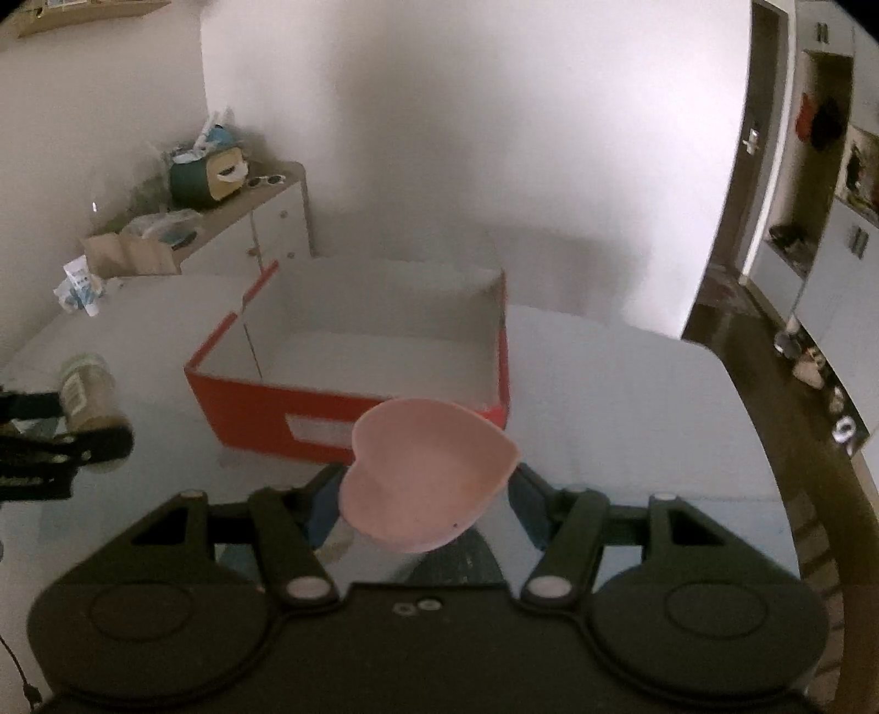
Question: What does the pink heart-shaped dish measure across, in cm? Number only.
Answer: 5.5

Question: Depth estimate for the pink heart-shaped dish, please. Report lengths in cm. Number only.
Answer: 14.4

